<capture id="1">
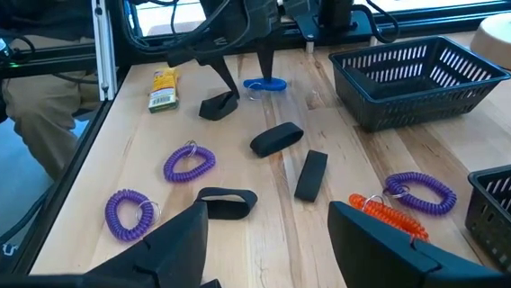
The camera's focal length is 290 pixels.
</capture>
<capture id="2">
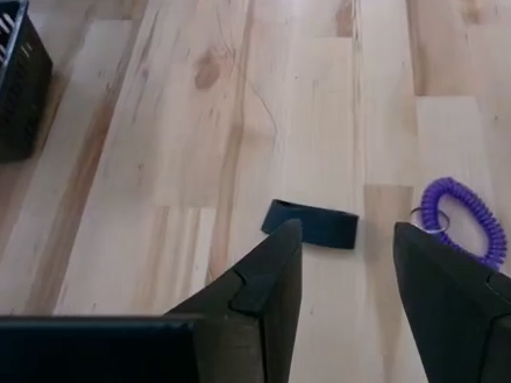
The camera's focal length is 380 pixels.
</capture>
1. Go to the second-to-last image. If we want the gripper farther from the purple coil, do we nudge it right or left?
Right
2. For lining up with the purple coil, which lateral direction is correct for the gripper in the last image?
Right
